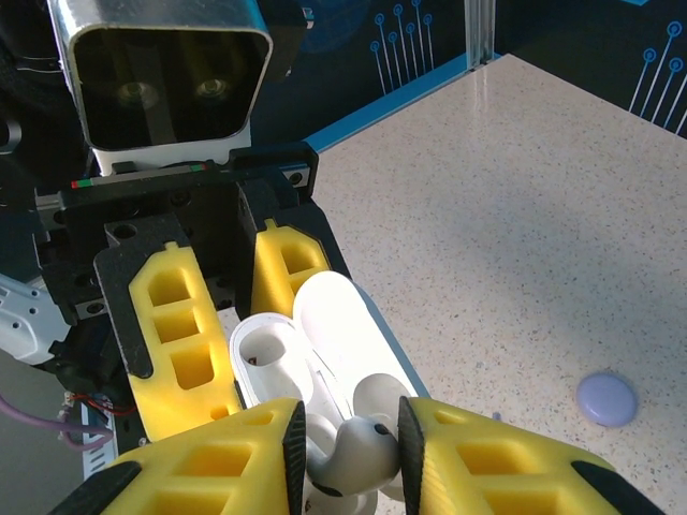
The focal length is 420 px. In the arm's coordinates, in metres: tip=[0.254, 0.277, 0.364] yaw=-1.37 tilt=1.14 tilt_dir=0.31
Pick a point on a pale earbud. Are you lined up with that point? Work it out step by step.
Pale earbud: pixel (363, 464)
Going straight down, the gripper lands at: (351, 417)
Offset right in the picture: about 0.004 m
Offset up in the picture: about -0.011 m
Picture right, in the arm's axes = (cos(yaw), sin(yaw)) = (cos(-1.37), sin(-1.37)) = (0.199, -0.980)
Picture up, in the arm's axes = (-sin(yaw), cos(yaw)) = (0.980, 0.199)
Move = offset right * picture right + offset up * picture up = 0.004 * (0.199, -0.980) + (-0.011) * (0.980, 0.199) = (-0.010, -0.006) m
Target = tip + move = (0.254, 0.277) + (-0.010, -0.006) = (0.244, 0.271) m
Length of the move = sqrt((-0.010)^2 + (-0.006)^2) = 0.012 m
Lined up (within 0.02 m)? 0.012 < 0.02, so yes
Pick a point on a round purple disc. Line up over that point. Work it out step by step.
Round purple disc: pixel (607, 399)
Going straight down, the gripper lands at: (351, 417)
Offset right in the picture: about 0.166 m
Offset up in the picture: about 0.107 m
Picture right, in the arm's axes = (cos(yaw), sin(yaw)) = (cos(-1.37), sin(-1.37)) = (0.199, -0.980)
Picture up, in the arm's axes = (-sin(yaw), cos(yaw)) = (0.980, 0.199)
Move = offset right * picture right + offset up * picture up = 0.166 * (0.199, -0.980) + 0.107 * (0.980, 0.199) = (0.138, -0.141) m
Target = tip + move = (0.254, 0.277) + (0.138, -0.141) = (0.392, 0.136) m
Length of the move = sqrt(0.138^2 + (-0.141)^2) = 0.197 m
Lined up before the move (within 0.02 m)? 0.197 >= 0.02, so no
